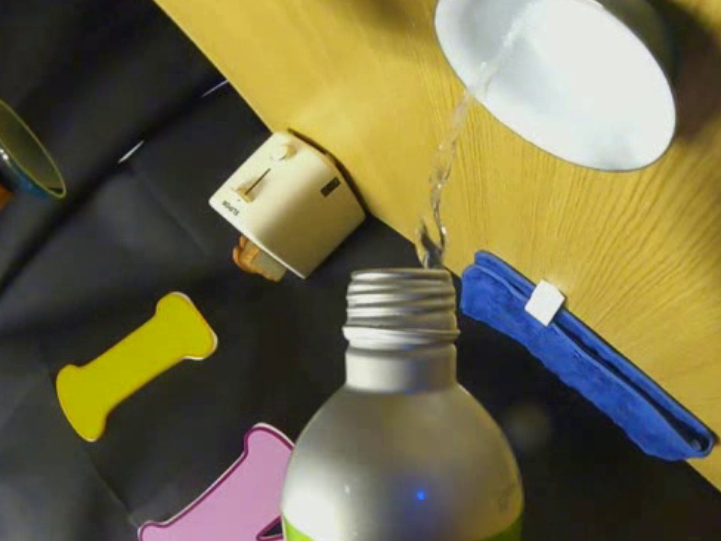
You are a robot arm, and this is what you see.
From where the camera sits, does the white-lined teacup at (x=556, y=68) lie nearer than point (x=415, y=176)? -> yes
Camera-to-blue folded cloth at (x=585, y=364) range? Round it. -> 44 cm
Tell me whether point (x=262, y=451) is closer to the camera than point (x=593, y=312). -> no
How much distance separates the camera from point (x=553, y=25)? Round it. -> 11 cm
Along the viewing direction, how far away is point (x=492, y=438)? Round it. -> 10 cm
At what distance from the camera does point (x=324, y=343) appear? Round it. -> 70 cm
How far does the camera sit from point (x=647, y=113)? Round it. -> 11 cm
